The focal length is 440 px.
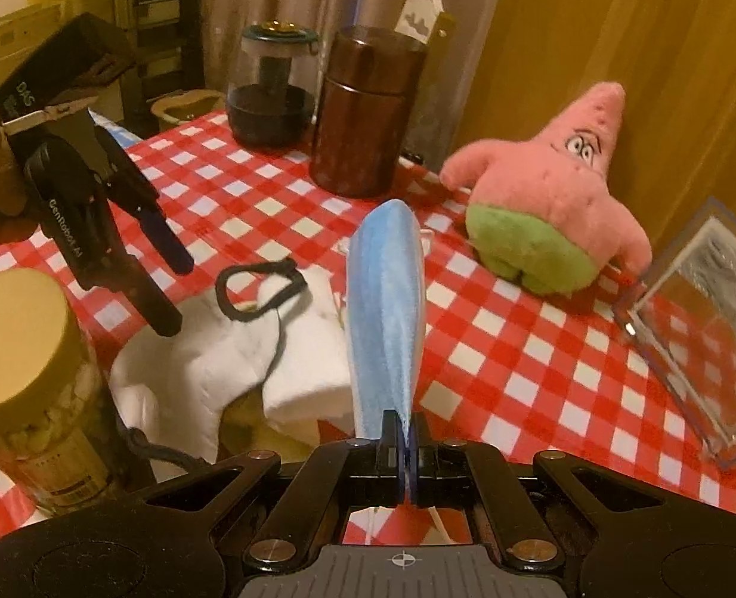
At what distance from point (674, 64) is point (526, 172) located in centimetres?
22.9

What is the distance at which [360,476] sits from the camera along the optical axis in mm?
88

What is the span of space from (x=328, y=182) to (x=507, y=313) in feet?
0.844

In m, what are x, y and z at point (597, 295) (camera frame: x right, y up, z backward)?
(0.262, 0.006, -0.462)

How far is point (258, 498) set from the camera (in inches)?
3.00

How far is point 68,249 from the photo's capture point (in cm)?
17.6

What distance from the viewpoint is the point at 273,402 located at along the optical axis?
20.8 centimetres

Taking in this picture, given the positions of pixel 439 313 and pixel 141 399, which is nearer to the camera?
pixel 141 399

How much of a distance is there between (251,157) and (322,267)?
0.226m

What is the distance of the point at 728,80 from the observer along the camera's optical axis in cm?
31.8

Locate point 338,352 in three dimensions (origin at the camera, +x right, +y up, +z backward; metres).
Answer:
(-0.015, -0.027, -0.225)

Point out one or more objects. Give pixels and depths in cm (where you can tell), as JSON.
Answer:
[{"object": "red-and-white checked table", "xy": [523, 356], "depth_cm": 37.7}, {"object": "dark glass jar", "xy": [270, 88]}, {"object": "gold-lidded jar", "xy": [11, 380]}, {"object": "blue face mask", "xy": [387, 315], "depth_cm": 14.3}, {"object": "pink star plush", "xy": [553, 213], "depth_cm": 37.9}, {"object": "brown canister", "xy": [365, 112], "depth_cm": 45.5}]

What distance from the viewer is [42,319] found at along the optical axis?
0.163m

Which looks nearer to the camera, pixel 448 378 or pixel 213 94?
pixel 448 378

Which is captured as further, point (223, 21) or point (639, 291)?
point (223, 21)

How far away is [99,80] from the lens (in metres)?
0.191

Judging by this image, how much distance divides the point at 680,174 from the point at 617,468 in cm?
34.3

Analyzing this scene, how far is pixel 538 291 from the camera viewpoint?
43.5 centimetres
